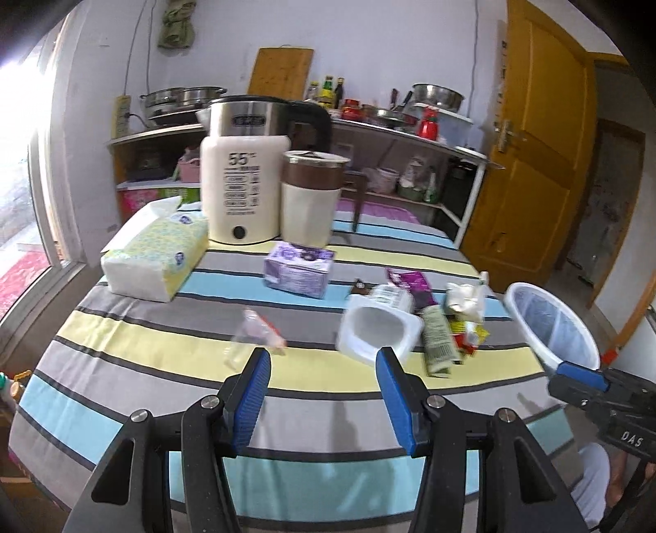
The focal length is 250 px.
### Before I do anything, I need to know how wide the purple box is.
7.3 centimetres

### Find the distance between the green sachet and the camera.
22.6 centimetres

### Is the tipped white yogurt cup farther from the camera than the white kettle, or is it the other way around?
the white kettle

### distance camera the tissue pack
22.5 centimetres

